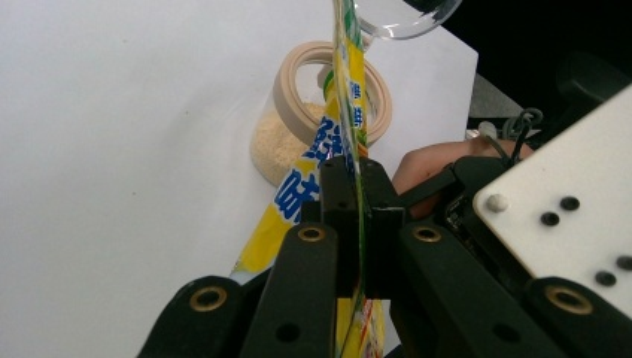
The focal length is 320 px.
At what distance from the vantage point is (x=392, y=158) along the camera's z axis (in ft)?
1.067

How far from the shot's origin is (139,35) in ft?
0.888

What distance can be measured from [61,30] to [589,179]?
13.22 inches

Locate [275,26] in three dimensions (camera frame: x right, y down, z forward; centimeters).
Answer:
(-4.1, -15.7, 33.2)

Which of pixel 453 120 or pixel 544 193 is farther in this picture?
pixel 453 120

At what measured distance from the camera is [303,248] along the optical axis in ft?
0.227

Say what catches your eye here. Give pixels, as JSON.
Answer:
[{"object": "yellow packet", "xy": [339, 142]}]

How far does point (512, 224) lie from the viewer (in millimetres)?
97

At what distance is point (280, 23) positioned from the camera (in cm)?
33.6

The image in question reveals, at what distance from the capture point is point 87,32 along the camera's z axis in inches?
10.02

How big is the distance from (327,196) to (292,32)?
297 mm

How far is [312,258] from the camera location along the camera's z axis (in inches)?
2.60

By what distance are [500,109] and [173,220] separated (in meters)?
1.623

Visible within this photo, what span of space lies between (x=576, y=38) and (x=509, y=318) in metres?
1.319

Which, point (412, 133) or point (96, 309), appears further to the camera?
point (412, 133)

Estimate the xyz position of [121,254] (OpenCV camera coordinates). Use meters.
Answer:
(-0.125, 0.049, 0.208)

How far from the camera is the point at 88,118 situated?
9.10 inches

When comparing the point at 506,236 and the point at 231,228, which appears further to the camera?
the point at 231,228
